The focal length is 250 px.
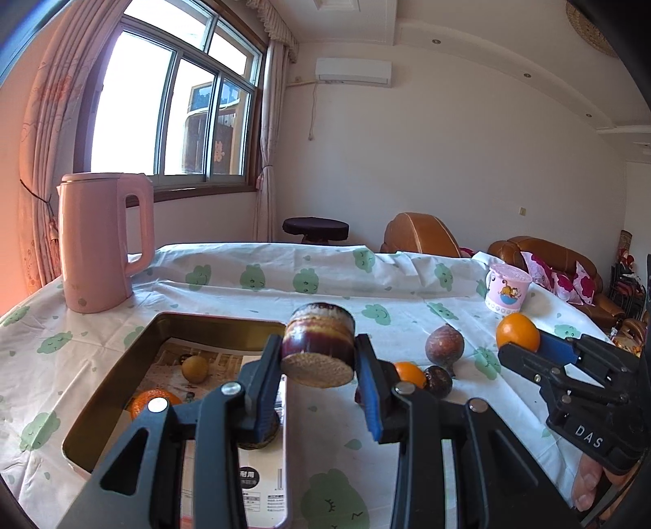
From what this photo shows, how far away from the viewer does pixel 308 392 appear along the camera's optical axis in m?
0.218

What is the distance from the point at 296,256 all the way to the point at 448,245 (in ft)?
3.794

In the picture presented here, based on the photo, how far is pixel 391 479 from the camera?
132 millimetres

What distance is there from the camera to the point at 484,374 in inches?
9.38

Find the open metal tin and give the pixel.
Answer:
[219, 320]

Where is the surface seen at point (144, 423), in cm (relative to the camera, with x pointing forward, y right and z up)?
(5.2, -5.3, -4.4)

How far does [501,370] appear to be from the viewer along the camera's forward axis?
24.1 centimetres

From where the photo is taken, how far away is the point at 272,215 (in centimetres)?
236.3

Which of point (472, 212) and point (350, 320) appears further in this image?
point (472, 212)

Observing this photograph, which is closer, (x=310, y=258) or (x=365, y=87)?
(x=310, y=258)

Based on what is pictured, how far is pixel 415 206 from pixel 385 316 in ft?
7.518

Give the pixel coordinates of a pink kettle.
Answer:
(101, 243)

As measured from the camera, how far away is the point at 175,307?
328 mm

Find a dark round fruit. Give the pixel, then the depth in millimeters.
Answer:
(438,380), 210 millimeters

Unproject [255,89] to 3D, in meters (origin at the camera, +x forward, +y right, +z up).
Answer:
(1.824, -0.602, 1.814)

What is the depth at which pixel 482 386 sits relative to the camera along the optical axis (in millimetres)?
221

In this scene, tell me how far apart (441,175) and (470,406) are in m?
2.661

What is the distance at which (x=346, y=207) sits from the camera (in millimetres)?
2471

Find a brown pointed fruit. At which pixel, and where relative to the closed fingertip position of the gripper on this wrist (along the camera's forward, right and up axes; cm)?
(444, 346), offset (11.4, 14.1, -4.1)

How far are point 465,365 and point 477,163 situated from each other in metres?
2.651

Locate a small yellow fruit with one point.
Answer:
(195,368)

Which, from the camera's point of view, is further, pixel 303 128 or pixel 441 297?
pixel 303 128
